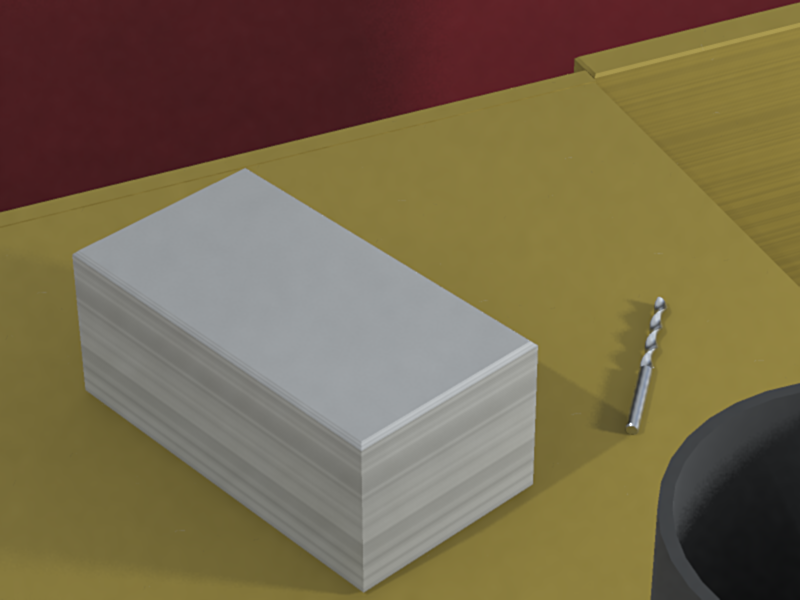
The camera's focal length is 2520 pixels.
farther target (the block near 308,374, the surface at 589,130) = surface at 589,130
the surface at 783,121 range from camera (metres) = 0.881
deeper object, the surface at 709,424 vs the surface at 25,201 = surface at 25,201
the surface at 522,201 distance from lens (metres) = 0.772
